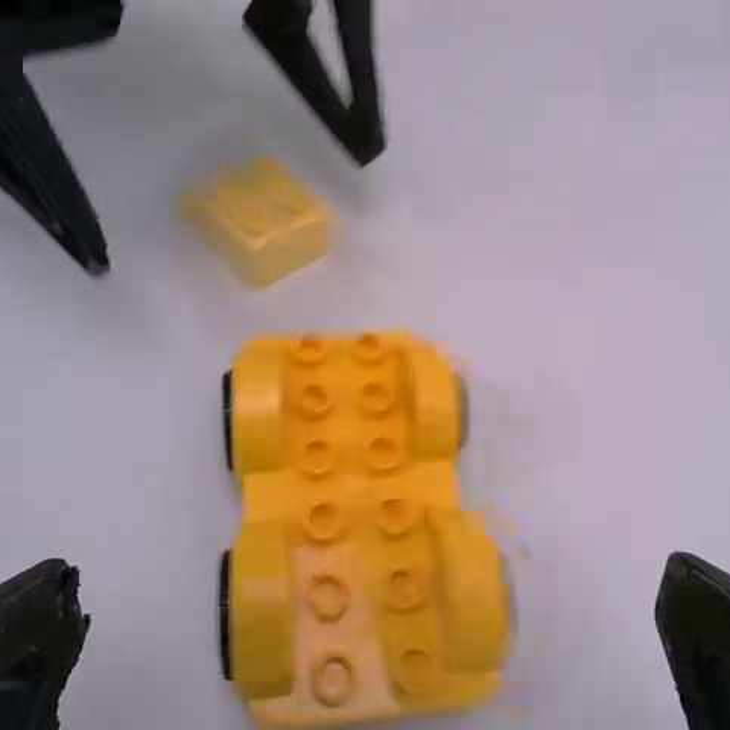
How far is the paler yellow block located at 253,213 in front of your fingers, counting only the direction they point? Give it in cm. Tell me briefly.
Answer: Estimated 12.0 cm.
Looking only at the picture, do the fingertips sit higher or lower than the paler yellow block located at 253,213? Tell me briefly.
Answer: The fingertips are lower in the picture.
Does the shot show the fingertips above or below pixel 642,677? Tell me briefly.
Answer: The fingertips appear above pixel 642,677 in the shot.
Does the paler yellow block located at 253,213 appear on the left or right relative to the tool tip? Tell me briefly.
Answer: I'd say left.
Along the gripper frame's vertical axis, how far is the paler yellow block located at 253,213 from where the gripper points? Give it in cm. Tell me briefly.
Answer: Estimate: 3.6 cm up.
